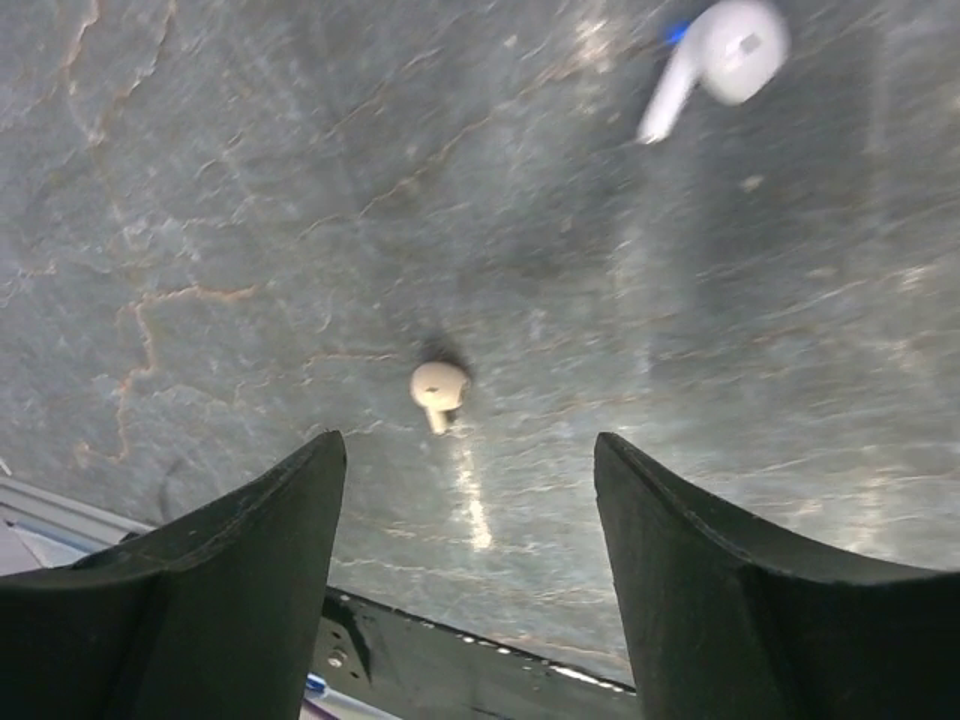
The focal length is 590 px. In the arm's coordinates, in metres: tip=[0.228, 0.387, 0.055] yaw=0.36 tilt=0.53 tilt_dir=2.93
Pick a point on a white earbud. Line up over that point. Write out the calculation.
White earbud: at (735, 45)
Spot straight below the gripper: (530, 360)
Gap right in the picture ≈ 0.040 m
Gap up in the picture ≈ 0.090 m
Picture right, in the arm's axes = (cos(yaw), sin(yaw)) = (cos(0.36), sin(0.36)) = (0.936, 0.352)
Picture up, in the arm's axes = (-sin(yaw), cos(yaw)) = (-0.352, 0.936)
Move = gap right × picture right + gap up × picture up = 0.040 × (0.936, 0.352) + 0.090 × (-0.352, 0.936) = (0.006, 0.098) m
New position = tip + move = (0.228, 0.387) + (0.006, 0.098) = (0.234, 0.485) m
Distance to move = √(0.006² + 0.098²) = 0.098 m
Lined up already (within 0.02 m)? 0.098 ≥ 0.02, so no
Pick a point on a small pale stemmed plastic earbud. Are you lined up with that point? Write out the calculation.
Small pale stemmed plastic earbud: at (438, 383)
Spot straight below the gripper: (530, 360)
Gap right in the picture ≈ -0.027 m
Gap up in the picture ≈ -0.010 m
Picture right, in the arm's axes = (cos(yaw), sin(yaw)) = (cos(0.36), sin(0.36)) = (0.936, 0.352)
Picture up, in the arm's axes = (-sin(yaw), cos(yaw)) = (-0.352, 0.936)
Move = gap right × picture right + gap up × picture up = -0.027 × (0.936, 0.352) + (-0.010) × (-0.352, 0.936) = (-0.022, -0.019) m
New position = tip + move = (0.228, 0.387) + (-0.022, -0.019) = (0.206, 0.368) m
Distance to move = √((-0.022)² + (-0.019)²) = 0.029 m
Lined up (within 0.02 m)? 0.029 ≥ 0.02, so no
